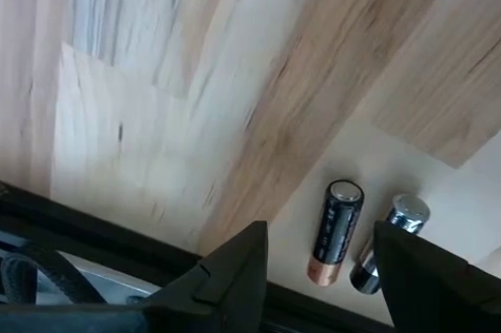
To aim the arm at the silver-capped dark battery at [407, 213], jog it 31 mm right and 2 mm up.
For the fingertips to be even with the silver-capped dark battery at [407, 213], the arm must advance 12 mm.
